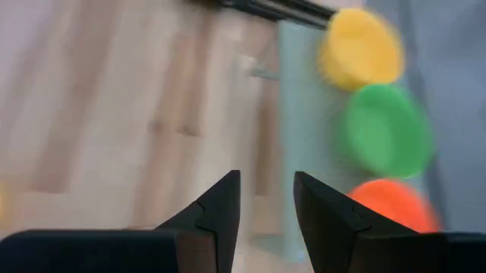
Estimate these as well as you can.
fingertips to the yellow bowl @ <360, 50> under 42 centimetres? yes
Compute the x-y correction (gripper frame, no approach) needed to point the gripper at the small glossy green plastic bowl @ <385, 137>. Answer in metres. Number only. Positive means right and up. (0.17, -0.06)
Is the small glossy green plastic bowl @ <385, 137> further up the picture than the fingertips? yes
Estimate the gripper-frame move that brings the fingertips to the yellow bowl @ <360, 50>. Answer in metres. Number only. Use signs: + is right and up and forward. (0.14, 0.05, 0.24)
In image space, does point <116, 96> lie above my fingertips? yes
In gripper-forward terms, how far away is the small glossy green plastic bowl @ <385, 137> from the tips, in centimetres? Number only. 21
